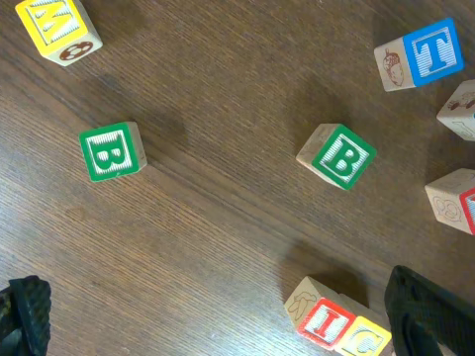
Operator: To set a cup down as far from the wooden cube at (470, 197) as possible, which side of the image should it go on, left or right?
Robot: Left.
Operator: If the yellow block at (367, 337) were reflected across the gripper in the camera view, which side of the gripper would it end up on, left or right?
Robot: Left.
Operator: Would the wooden cube at (470, 197) appear on the right or left if this photo were shown mirrored?
Robot: Left.
Operator: Moving your eyes upward from the bottom of the picture, which do you hit first: the yellow block at (367, 337) or the wooden cube at (470, 197)?
Robot: The yellow block.
